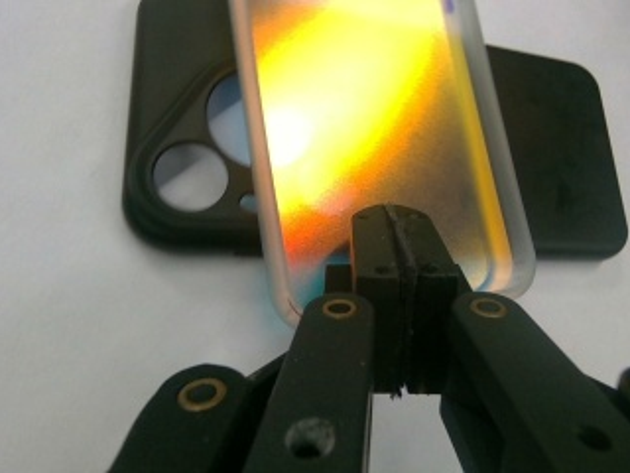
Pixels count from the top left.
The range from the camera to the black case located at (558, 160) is 5.7 in.
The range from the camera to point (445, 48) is 5.1 in.
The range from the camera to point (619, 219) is 5.7 in.
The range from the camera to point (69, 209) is 4.4 in.
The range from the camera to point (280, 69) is 4.3 in.
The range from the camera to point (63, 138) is 4.5 in.
